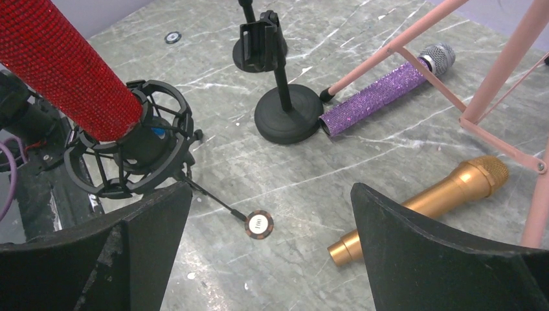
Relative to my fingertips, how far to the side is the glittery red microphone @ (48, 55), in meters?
That's 0.108 meters to the left.
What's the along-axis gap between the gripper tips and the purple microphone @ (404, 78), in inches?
Looks like 11.1 inches.
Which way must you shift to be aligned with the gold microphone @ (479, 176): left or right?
Going by the photo, right.
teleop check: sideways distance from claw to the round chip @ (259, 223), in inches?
0.9 inches to the left.
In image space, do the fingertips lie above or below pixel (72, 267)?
The fingertips appear above pixel (72, 267) in the image.
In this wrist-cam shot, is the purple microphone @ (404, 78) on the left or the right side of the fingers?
Looks like right.
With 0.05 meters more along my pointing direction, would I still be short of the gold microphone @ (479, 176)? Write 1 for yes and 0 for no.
1
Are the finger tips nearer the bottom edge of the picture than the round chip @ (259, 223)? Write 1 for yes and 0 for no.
0.
